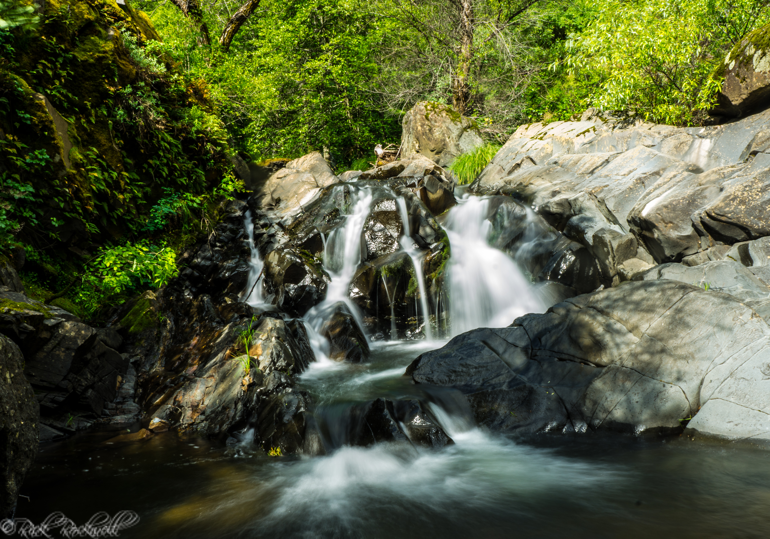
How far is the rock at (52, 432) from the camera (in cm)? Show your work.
Edge pixels: (39, 423), (65, 435)
Actual span ≈ 34.8 cm
Span in the image = sqrt((65 - 39)^2 + (435 - 423)^2) = 29 px
Focal length ≈ 420 px
Depth = focal length * actual span / span in the image = 420 * 34.8 / 29 = 504.0 cm
